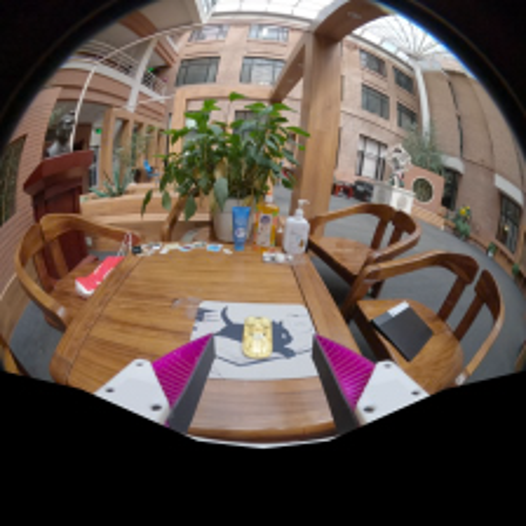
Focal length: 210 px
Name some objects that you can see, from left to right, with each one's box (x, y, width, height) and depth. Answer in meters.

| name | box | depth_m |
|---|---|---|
| green potted plant | [160, 99, 150, 143] | 1.065 |
| gray cat placemat | [190, 301, 127, 79] | 0.415 |
| blue tube | [232, 207, 19, 44] | 0.685 |
| yellow soap bar | [242, 317, 30, 42] | 0.365 |
| orange bottle | [254, 193, 25, 56] | 0.674 |
| white pump bottle | [282, 200, 28, 54] | 0.730 |
| wooden chair | [308, 202, 112, 84] | 1.167 |
| black folder | [371, 303, 61, 59] | 0.638 |
| white statue | [385, 143, 26, 45] | 4.558 |

